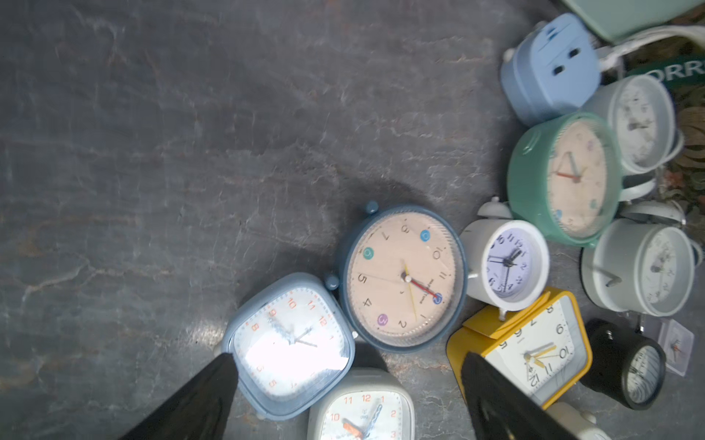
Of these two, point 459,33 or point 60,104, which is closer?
point 60,104

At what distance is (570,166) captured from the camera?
251 millimetres

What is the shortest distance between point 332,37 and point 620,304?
1.451 feet

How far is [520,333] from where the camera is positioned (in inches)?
10.38

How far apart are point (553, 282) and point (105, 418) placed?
474 mm

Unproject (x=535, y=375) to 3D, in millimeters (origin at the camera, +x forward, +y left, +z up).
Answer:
(271, -204, -158)

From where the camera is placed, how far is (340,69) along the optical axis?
0.776 feet

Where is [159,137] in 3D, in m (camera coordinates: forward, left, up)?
(0.198, 0.153, 0.065)

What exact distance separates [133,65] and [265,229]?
156 mm

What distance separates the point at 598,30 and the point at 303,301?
444 mm

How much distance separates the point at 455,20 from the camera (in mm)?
269

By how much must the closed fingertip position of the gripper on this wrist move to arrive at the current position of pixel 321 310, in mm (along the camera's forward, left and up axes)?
(106, 23, -17)

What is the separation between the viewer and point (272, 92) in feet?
0.72

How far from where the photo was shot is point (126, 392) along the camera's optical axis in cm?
19.4

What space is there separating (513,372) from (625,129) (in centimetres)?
28.9

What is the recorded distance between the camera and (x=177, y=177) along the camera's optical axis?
20.2cm

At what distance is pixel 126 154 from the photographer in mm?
192

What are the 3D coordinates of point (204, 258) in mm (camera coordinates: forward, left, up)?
(208, 123, -28)

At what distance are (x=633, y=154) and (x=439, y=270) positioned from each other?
0.28 meters

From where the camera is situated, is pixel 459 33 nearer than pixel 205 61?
No

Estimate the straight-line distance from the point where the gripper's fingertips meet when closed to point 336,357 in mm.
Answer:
124

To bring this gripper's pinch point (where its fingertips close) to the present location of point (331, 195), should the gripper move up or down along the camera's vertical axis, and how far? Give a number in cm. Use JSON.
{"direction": "up", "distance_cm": 7.5}

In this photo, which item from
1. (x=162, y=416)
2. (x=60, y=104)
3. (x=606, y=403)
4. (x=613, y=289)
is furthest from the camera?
(x=606, y=403)

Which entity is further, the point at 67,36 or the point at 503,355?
the point at 503,355

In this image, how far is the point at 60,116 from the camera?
181mm

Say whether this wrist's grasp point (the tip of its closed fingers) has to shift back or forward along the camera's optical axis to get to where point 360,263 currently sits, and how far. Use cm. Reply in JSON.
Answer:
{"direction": "forward", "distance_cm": 11.5}

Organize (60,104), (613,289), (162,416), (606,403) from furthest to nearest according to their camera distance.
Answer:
(606,403)
(613,289)
(60,104)
(162,416)
